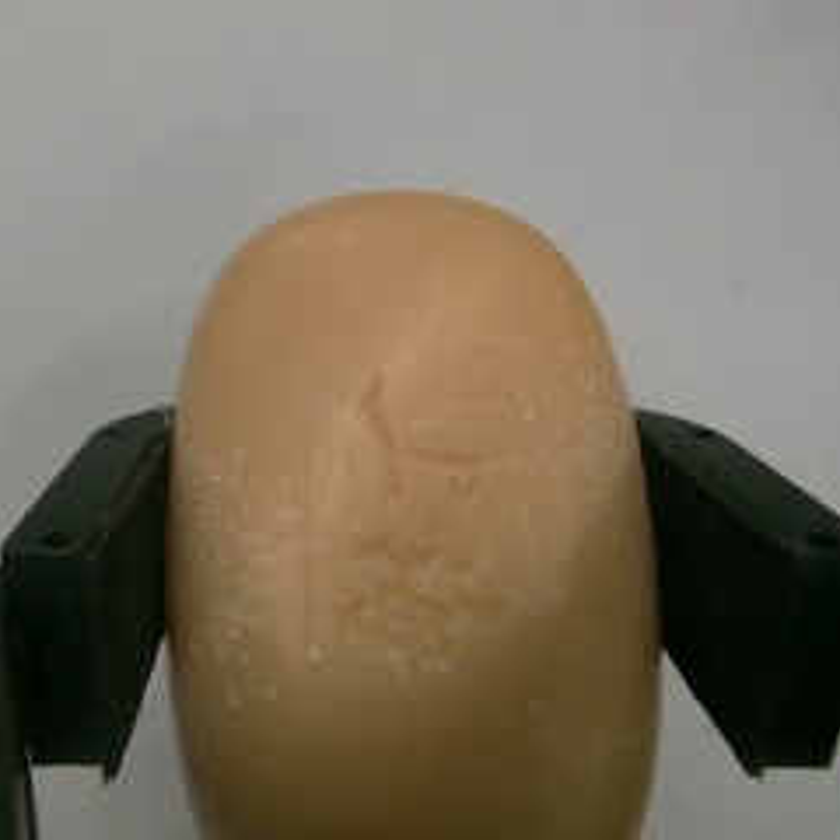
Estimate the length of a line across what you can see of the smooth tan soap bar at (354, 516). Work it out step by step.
Real size ≈ 5.2 cm
Opposite edges: (173, 516), (645, 516)
Size in pixels = 645 - 173 = 472 px
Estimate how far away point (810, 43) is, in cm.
22.8
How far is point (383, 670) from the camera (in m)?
0.071
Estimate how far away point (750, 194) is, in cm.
20.4
